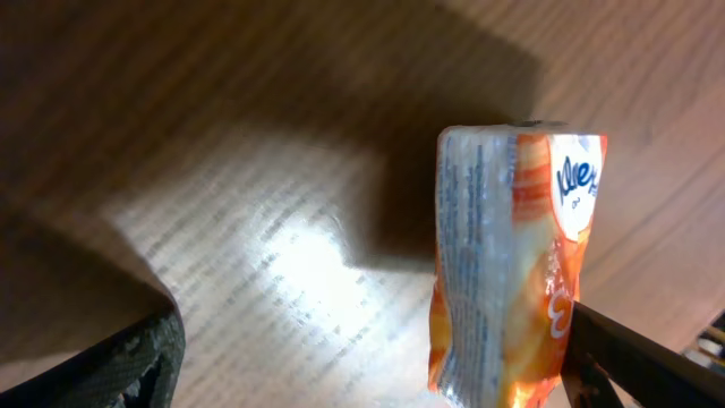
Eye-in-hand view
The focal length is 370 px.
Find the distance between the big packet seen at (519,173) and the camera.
approximately 7.6 cm
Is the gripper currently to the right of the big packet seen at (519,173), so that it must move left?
no
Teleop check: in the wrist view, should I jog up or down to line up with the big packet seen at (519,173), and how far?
up by 4.5 cm
